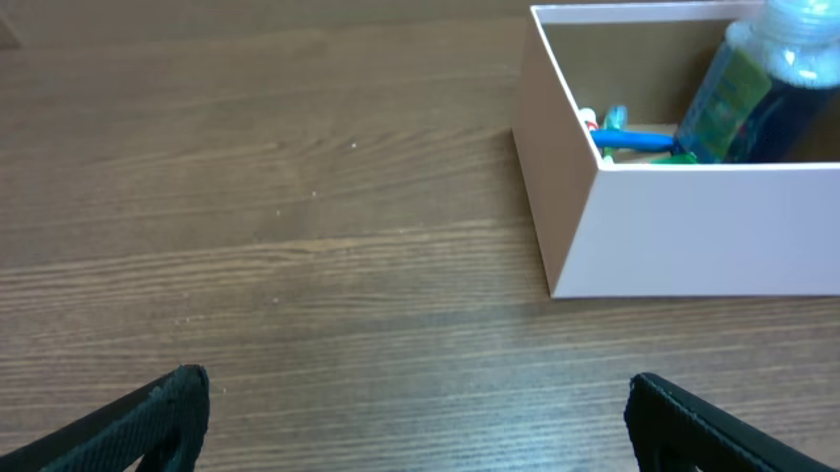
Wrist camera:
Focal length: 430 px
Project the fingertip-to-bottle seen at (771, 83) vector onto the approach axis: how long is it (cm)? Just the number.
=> 20.0
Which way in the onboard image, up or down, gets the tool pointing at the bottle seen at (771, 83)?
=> up
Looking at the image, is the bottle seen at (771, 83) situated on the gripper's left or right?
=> right
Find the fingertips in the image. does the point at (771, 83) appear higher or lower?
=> higher
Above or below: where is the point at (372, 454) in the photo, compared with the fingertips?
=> below
